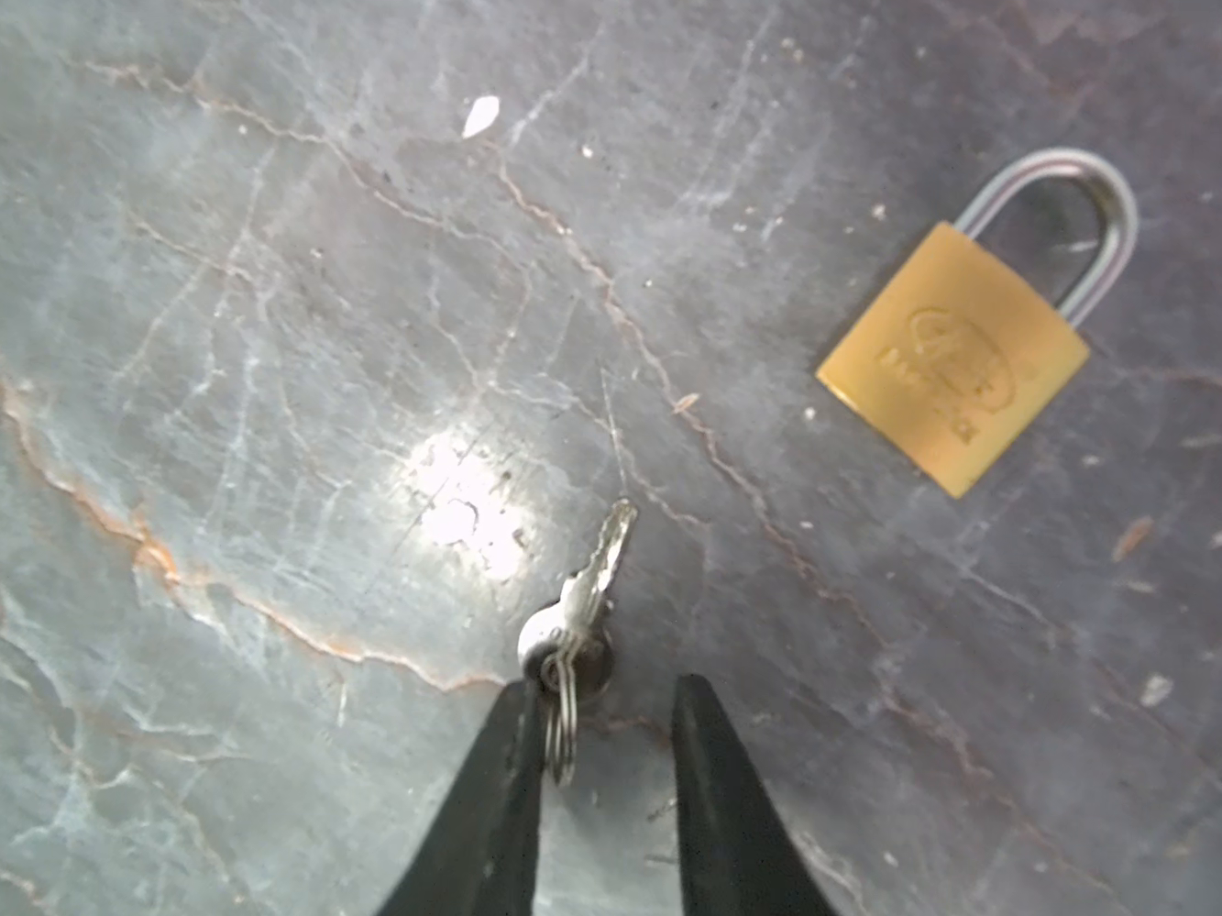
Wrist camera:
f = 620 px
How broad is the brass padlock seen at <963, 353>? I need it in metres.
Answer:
roughly 0.024 metres
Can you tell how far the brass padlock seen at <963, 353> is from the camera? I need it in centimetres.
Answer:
roughly 7.8 centimetres
